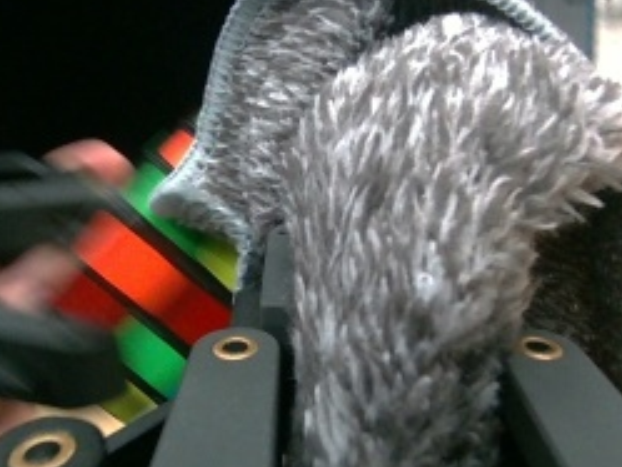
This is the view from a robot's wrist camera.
Of the pair pixel (113,161) and the grey microfibre cloth at (445,181), the one farther out is pixel (113,161).
Between pixel (31,275) and pixel (408,403), the greater distance from the camera belongs to pixel (31,275).
The nearer to the camera, of pixel (33,255) and pixel (333,153), is pixel (333,153).
Pixel (430,51) has a depth from the camera of 7.4 cm.
In this image, the depth of pixel (258,435) is roughly 5.8 cm.
